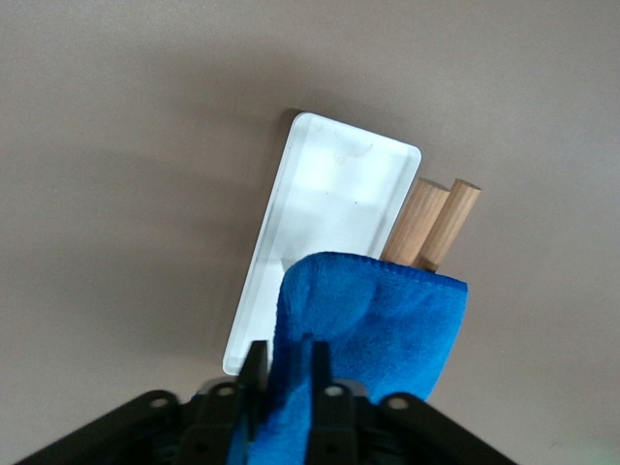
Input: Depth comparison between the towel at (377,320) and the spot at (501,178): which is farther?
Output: The spot at (501,178).
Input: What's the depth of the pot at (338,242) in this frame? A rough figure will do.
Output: Not in this picture.
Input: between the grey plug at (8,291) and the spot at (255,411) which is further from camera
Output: No grey plug in view.
